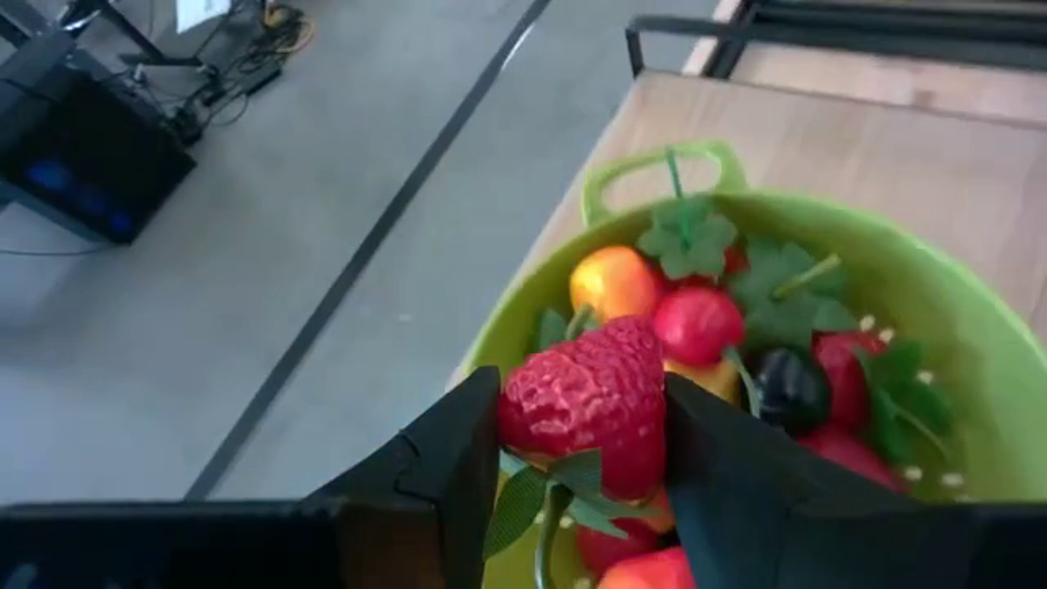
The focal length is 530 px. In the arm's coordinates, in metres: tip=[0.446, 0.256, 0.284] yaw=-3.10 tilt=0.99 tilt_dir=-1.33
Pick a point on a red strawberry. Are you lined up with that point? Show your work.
Red strawberry: pixel (593, 398)
Going straight down, the gripper lands at: (577, 391)
Gap right in the image ≈ 0.007 m
Gap up in the image ≈ -0.010 m
Image right, in the arm's axes = (cos(yaw), sin(yaw)) = (cos(-3.10), sin(-3.10)) = (-0.999, -0.042)
Image up, in the arm's axes = (-sin(yaw), cos(yaw)) = (0.042, -0.999)
Move = gap right · image right + gap up · image up = 0.007 · (-0.999, -0.042) + (-0.010) · (0.042, -0.999) = (-0.007, 0.010) m
Target = tip + move = (0.446, 0.256) + (-0.007, 0.010) = (0.439, 0.266) m
Distance to move = √((-0.007)² + 0.010²) = 0.012 m
Lined up (within 0.02 m)? 0.012 < 0.02, so yes
